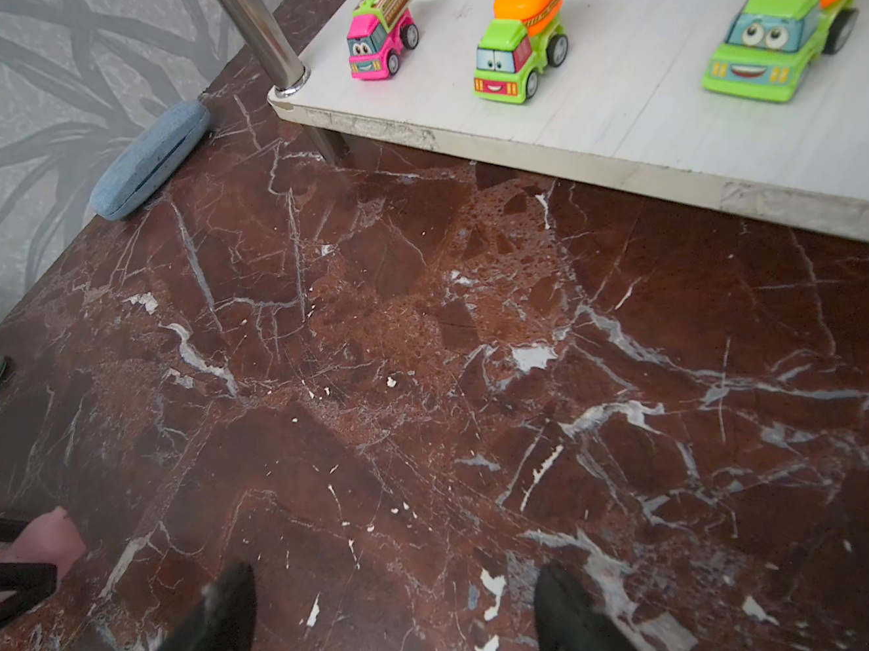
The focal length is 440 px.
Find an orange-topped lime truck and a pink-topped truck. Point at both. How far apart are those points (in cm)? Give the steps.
Orange-topped lime truck: at (795, 21), depth ≈ 14.2 cm
Pink-topped truck: at (381, 31), depth ≈ 26.3 cm
Gap across the image ≈ 15.4 cm
Depth gap = 26.3 - 14.2 = 12.1 cm
Distance = sqrt(gap across the image^2 + depth gap^2) = sqrt(15.4^2 + 12.1^2) = 19.6 cm
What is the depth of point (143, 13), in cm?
57.3
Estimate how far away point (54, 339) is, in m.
0.438
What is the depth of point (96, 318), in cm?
42.4
